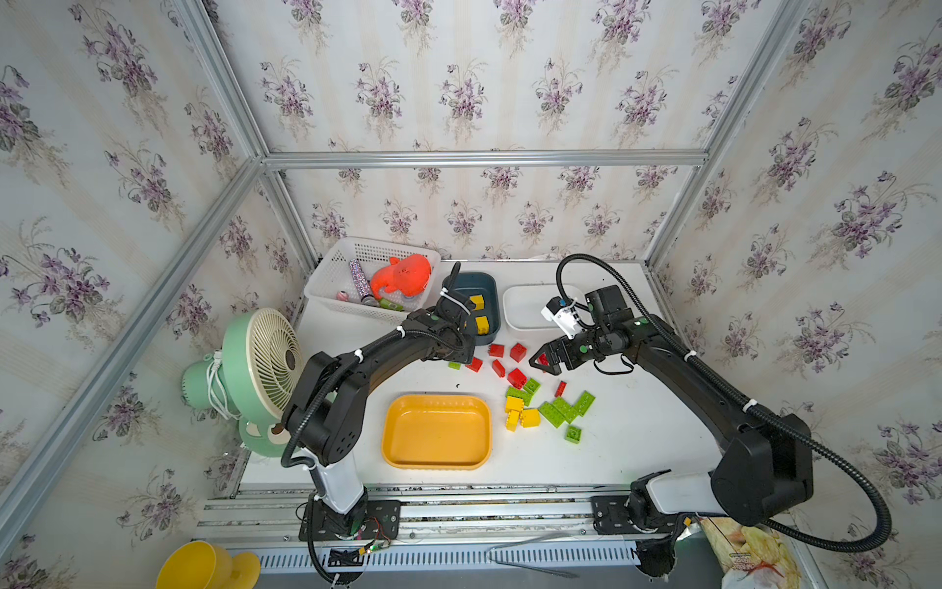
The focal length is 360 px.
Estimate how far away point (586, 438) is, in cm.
86.1
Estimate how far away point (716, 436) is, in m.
0.47
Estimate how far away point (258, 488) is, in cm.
80.5
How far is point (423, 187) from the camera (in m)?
1.10
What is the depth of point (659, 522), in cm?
68.5
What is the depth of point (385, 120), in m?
0.96
